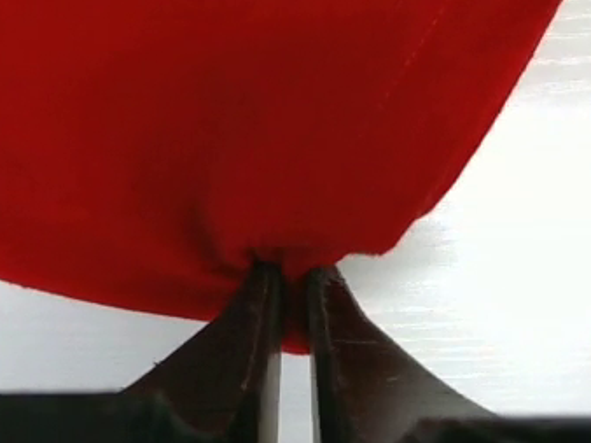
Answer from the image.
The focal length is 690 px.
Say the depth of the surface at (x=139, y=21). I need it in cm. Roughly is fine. 12 cm
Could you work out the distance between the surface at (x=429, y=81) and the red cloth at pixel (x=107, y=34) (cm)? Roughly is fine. 6 cm
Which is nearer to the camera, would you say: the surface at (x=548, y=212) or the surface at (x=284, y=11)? The surface at (x=284, y=11)
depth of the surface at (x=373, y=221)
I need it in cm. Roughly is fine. 14 cm
